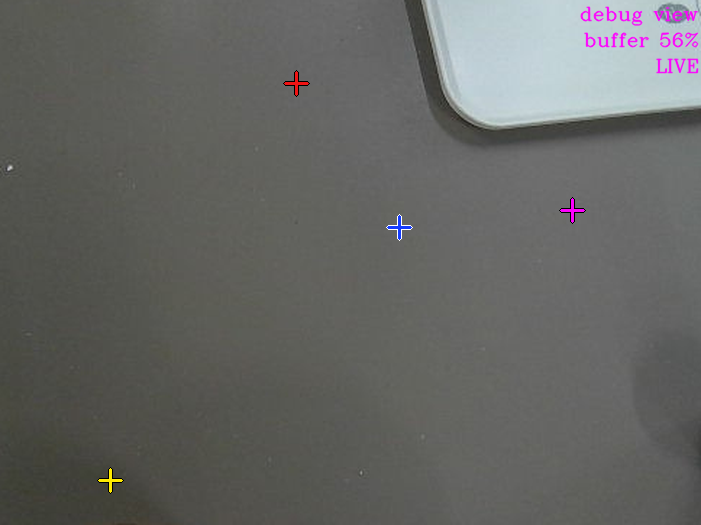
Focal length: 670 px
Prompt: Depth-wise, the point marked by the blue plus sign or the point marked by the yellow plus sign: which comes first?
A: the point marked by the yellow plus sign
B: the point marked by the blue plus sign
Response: A

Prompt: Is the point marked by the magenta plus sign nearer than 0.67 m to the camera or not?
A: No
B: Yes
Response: B

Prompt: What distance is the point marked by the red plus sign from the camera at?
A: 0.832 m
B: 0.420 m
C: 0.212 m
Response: B

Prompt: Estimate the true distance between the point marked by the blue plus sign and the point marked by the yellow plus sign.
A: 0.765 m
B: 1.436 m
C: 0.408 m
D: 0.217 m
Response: D

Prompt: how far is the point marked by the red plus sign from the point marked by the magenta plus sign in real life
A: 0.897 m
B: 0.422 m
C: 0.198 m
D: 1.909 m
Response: C

